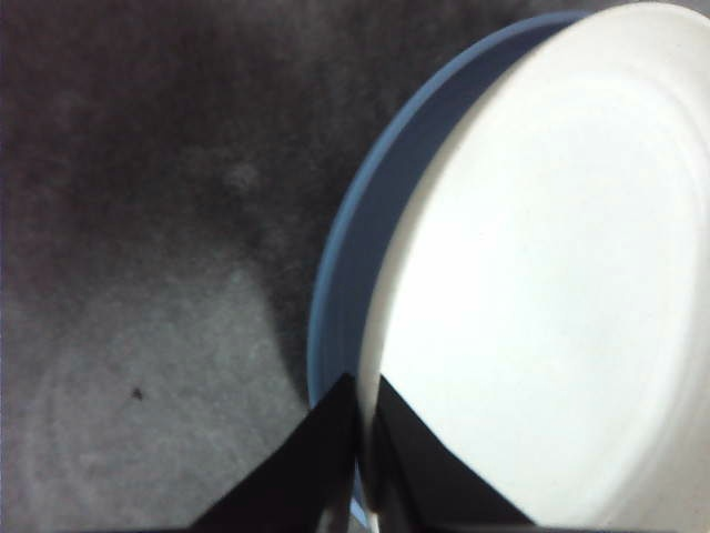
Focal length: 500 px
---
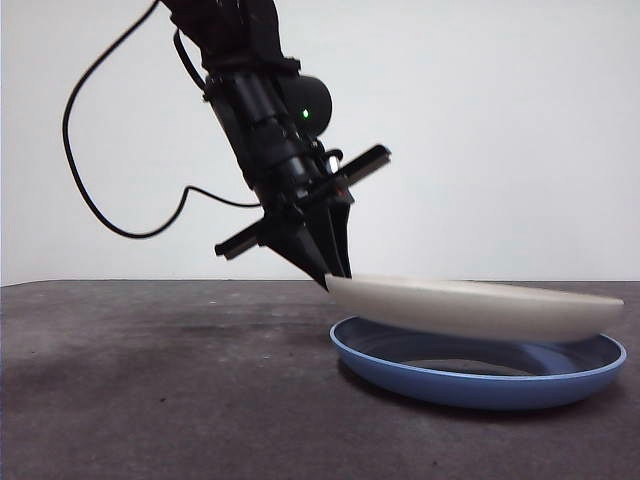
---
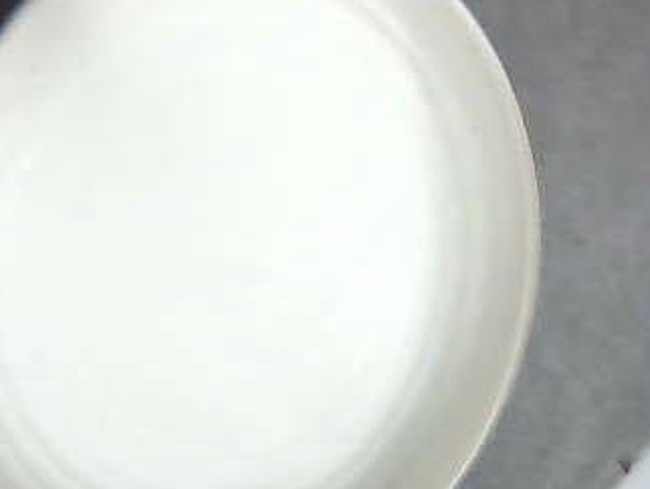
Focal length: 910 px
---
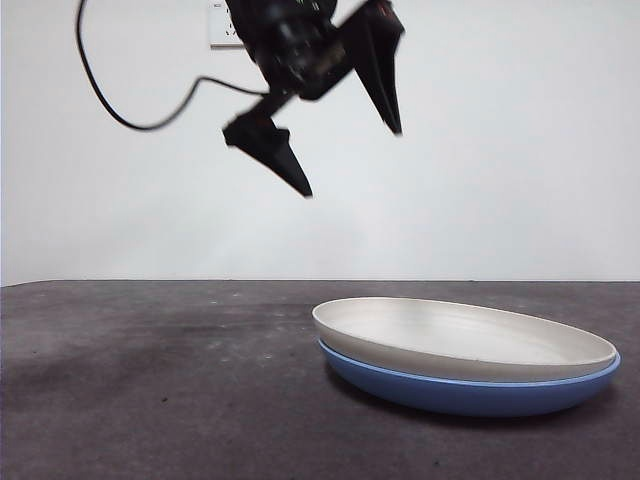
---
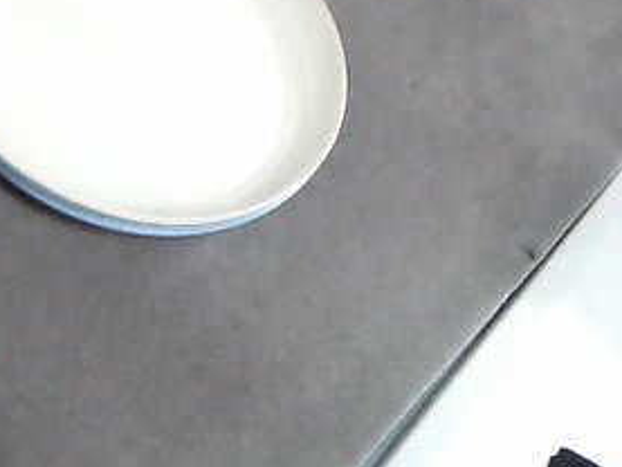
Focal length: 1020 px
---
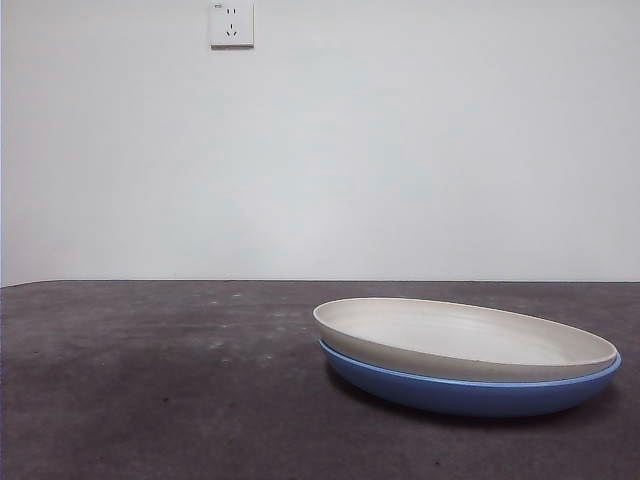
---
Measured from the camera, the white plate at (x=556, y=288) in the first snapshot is seventeen centimetres away.
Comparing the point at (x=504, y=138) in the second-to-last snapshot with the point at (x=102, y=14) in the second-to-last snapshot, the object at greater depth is the point at (x=504, y=138) in the second-to-last snapshot.
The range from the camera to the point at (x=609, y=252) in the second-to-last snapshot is fifty-six centimetres.
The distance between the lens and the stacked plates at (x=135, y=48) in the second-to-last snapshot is forty-nine centimetres.
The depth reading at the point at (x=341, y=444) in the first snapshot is nine centimetres.
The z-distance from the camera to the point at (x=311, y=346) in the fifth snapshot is forty-seven centimetres.
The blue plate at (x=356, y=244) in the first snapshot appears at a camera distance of fourteen centimetres.
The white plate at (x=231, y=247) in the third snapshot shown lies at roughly twenty-nine centimetres from the camera.
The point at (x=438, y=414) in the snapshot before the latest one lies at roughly forty-eight centimetres from the camera.
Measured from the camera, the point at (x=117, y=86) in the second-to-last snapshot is forty-eight centimetres away.
